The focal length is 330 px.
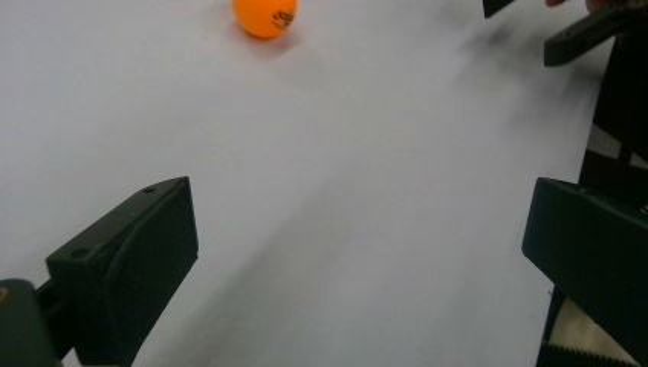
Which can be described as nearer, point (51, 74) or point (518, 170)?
point (51, 74)

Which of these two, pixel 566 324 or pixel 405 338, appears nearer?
pixel 405 338

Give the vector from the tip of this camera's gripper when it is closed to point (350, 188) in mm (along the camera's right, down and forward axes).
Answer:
(4, 1, 68)

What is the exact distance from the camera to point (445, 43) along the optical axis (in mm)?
272

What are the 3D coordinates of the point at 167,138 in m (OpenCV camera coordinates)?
(-0.079, -0.023, 0.167)

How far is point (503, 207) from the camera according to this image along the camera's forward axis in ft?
0.654

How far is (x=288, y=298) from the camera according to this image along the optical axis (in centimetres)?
14.4

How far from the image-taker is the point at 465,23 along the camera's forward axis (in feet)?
0.964

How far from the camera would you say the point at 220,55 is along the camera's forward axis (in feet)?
0.668

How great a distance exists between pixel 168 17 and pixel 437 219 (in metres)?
0.206

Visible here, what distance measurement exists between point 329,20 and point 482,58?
0.131m

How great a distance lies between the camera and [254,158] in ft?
0.571

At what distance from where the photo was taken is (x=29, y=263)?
128 millimetres

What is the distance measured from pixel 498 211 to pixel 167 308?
18.2 centimetres

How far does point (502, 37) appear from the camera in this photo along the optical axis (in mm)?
297

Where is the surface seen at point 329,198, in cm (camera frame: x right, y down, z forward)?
(0.3, 0.7, 17.3)

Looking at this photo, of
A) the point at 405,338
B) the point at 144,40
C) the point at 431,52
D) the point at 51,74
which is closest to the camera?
the point at 405,338

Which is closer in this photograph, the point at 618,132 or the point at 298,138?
the point at 298,138

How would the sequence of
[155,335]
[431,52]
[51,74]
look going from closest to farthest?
[155,335]
[51,74]
[431,52]

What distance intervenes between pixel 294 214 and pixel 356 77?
11.3 cm

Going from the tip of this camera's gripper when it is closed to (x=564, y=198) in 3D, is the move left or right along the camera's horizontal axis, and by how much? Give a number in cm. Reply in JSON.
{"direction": "right", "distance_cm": 5.1}

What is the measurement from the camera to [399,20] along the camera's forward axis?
0.892 feet

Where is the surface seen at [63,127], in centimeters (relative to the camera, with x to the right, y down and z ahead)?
(-12.4, -2.7, 15.7)

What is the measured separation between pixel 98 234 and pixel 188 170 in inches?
4.06

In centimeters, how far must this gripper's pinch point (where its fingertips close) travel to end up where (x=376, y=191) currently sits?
7.4

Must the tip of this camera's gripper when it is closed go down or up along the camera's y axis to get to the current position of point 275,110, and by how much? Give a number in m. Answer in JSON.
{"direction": "up", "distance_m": 0.044}

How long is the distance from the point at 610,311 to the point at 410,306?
0.297 feet
